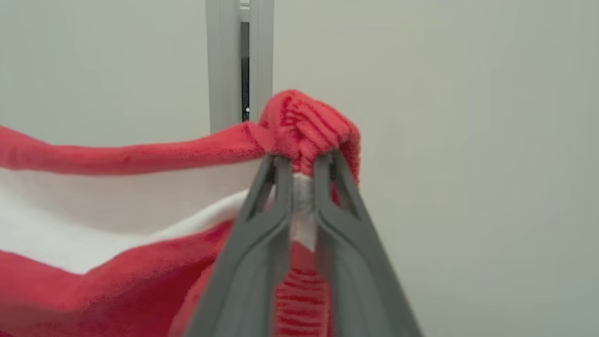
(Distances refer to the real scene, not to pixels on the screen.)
I want to know how far the point at column 522, row 60 is from the point at column 595, row 47. about 64 mm
Who's farther from the camera here, the point at column 93, row 232 or the point at column 581, row 106? the point at column 581, row 106
Is the point at column 545, row 331 out past 1000 mm from the camera? Yes or no? no
If I'm looking through this camera, how far away is the point at column 337, row 72? about 467 mm
If you measured from the camera, would the point at column 522, row 60 or the point at column 137, row 32 be closer? the point at column 522, row 60
I'd like the distance from the camera to the point at column 595, row 47. about 398 mm
Can you estimate how far the point at column 93, row 232 is from the point at column 137, row 32? about 427 mm
